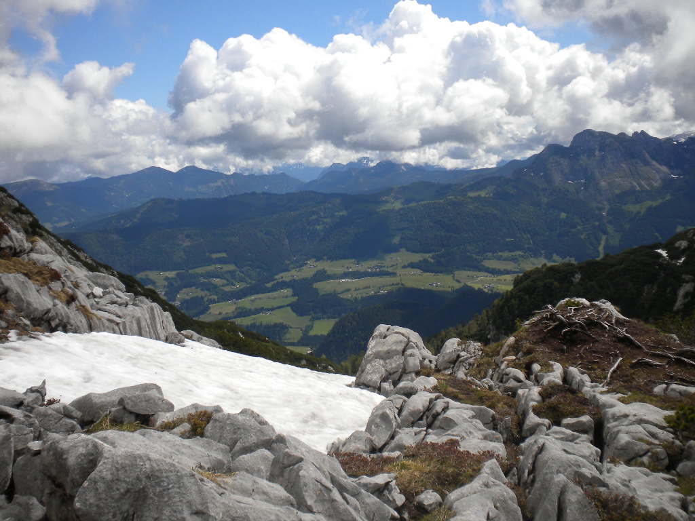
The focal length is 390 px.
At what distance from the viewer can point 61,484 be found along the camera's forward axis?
27.5 feet

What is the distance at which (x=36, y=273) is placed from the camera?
101 feet

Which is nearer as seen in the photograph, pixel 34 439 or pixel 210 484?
pixel 210 484

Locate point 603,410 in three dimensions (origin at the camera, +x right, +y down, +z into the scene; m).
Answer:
(11.99, 7.05, 18.19)

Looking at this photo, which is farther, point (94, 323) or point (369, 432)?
point (94, 323)

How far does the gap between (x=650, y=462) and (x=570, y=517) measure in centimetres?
536

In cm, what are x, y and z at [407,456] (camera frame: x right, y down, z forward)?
(255, 833, 1644)

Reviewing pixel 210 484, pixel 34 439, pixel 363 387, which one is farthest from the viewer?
pixel 363 387

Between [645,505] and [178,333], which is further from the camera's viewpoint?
[178,333]

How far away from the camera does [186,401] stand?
2064 cm

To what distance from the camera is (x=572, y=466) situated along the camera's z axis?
12562 millimetres

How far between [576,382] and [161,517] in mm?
22660

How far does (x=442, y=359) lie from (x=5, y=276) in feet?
111

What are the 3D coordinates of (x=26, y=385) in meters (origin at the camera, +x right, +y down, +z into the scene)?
(-14.52, 5.67, 17.55)

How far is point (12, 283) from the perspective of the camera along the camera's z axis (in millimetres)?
25125

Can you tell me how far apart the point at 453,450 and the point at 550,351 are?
15336 millimetres

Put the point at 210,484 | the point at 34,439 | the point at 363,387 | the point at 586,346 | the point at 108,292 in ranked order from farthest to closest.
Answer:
the point at 108,292
the point at 363,387
the point at 586,346
the point at 34,439
the point at 210,484

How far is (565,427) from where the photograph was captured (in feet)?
57.8

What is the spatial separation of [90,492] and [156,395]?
29.7 ft

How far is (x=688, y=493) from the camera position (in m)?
12.3

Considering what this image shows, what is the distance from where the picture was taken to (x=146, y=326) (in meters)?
36.5

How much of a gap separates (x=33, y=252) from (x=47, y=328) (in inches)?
616

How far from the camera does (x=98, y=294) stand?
3766cm
